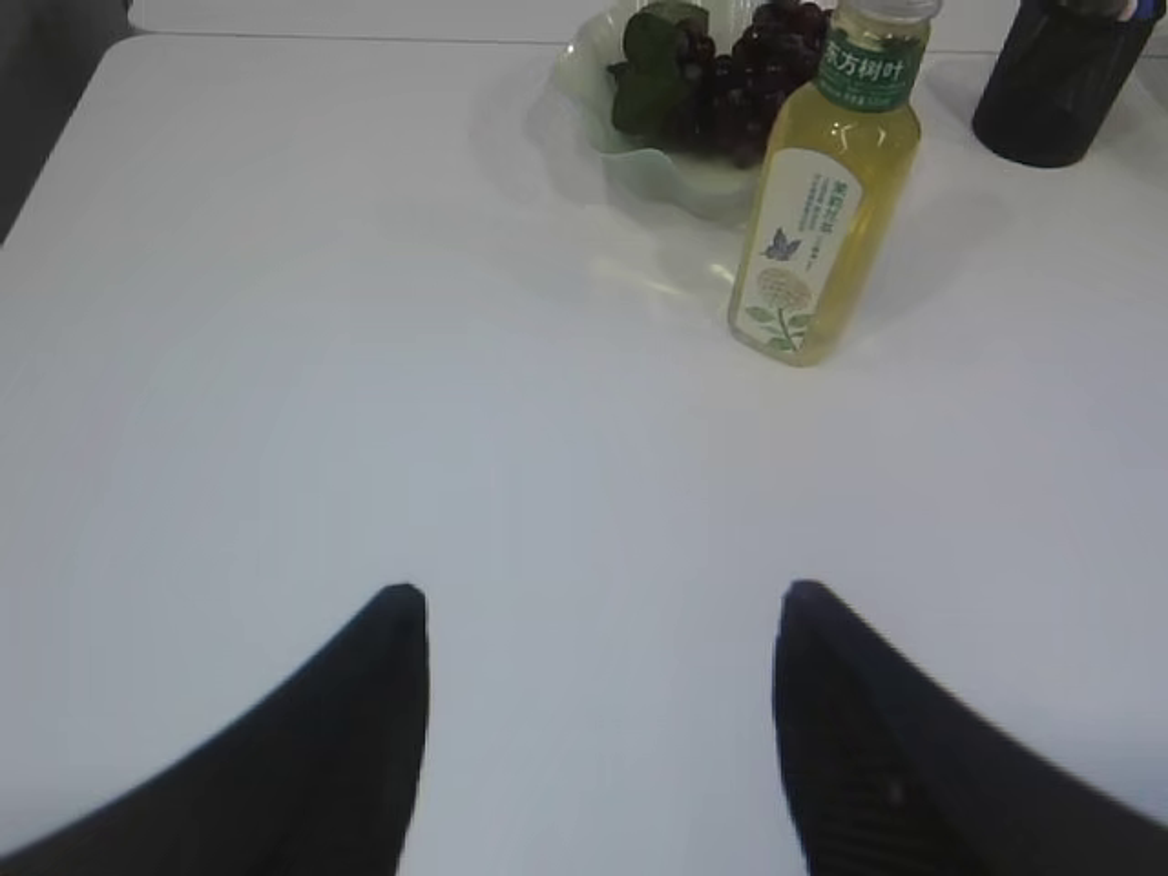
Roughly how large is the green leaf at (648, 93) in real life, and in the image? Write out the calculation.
Real size ≈ 4.5 cm
Opposite edges: (619, 131), (664, 73)
Apparent size = √((664 − 619)² + (131 − 73)²) = 73 px
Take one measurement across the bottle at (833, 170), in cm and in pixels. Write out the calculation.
Real size ≈ 6.0 cm
Opposite edges: (768, 146), (898, 194)
Apparent size = √((898 − 768)² + (194 − 146)²) = 139 px
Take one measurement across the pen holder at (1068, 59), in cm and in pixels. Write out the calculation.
Real size ≈ 7.4 cm
Opposite edges: (1005, 45), (1118, 93)
Apparent size = √((1118 − 1005)² + (93 − 45)²) = 123 px
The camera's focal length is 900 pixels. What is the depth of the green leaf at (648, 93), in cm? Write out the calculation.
Depth = focal length × real size ÷ apparent size = 900 × 4.5 ÷ 73 = 55.5 cm
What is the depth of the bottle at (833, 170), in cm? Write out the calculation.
Depth = focal length × real size ÷ apparent size = 900 × 6.0 ÷ 139 = 38.8 cm
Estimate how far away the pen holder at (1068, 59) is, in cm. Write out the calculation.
Depth = focal length × real size ÷ apparent size = 900 × 7.4 ÷ 123 = 54.1 cm
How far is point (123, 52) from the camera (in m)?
0.629
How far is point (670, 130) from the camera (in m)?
0.558
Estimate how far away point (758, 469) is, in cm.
42.5
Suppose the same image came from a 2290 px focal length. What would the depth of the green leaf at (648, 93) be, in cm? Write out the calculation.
Depth = focal length × real size ÷ apparent size = 2290 × 4.5 ÷ 73 = 141.2 cm
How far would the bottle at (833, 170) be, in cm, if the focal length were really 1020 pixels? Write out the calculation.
Depth = focal length × real size ÷ apparent size = 1020 × 6.0 ÷ 139 = 44.0 cm
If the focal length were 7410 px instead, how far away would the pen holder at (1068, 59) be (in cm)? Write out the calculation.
Depth = focal length × real size ÷ apparent size = 7410 × 7.4 ÷ 123 = 445.8 cm
